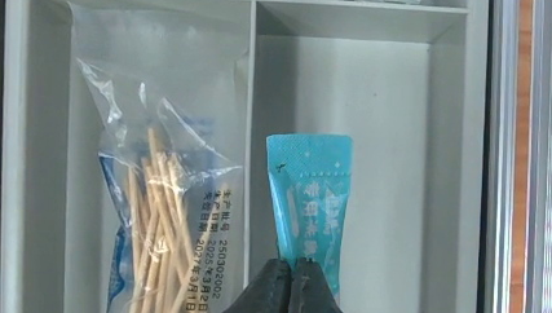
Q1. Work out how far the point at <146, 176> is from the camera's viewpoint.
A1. That's 18.4 cm.

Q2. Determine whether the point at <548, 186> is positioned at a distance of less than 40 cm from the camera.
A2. yes

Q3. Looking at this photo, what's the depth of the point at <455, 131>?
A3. About 17.6 cm.

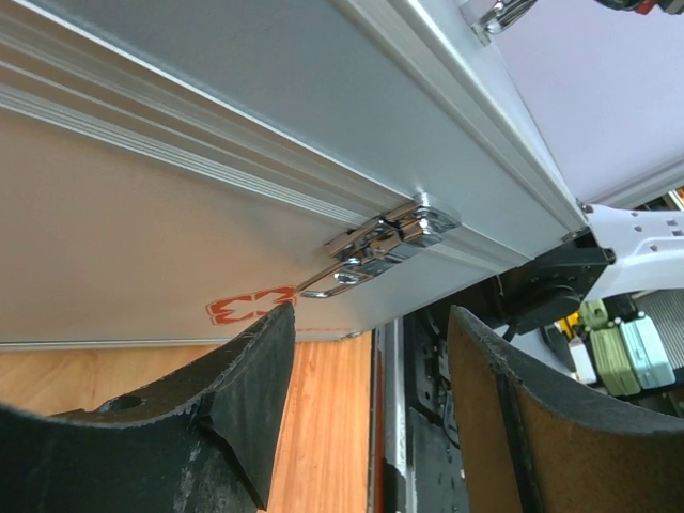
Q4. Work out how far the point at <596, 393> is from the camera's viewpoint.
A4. That's 7.9 cm.

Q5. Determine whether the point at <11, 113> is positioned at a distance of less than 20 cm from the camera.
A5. yes

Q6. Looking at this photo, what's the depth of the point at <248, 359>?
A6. About 9.8 cm.

